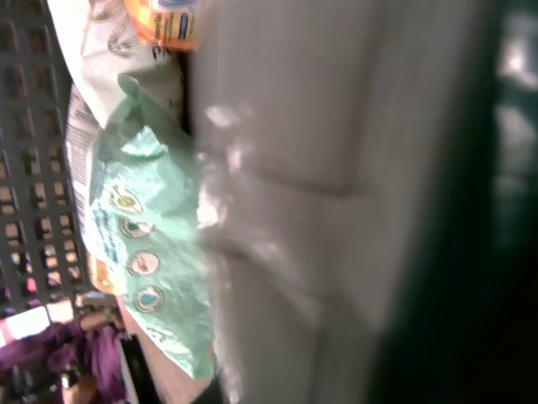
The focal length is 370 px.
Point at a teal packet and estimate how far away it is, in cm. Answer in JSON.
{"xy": [145, 178], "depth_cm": 12.7}
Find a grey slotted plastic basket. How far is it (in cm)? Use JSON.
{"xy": [16, 267], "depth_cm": 37.1}
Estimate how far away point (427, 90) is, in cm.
7.2
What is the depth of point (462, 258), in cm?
7.2
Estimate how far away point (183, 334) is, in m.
0.160
